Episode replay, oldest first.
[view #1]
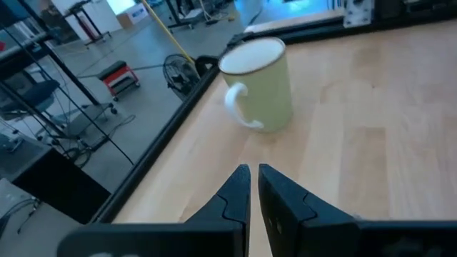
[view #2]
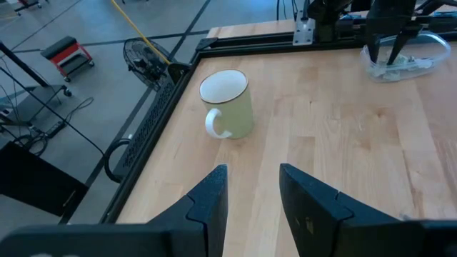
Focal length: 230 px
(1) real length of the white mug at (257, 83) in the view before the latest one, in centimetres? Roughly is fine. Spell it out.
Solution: Fourteen centimetres
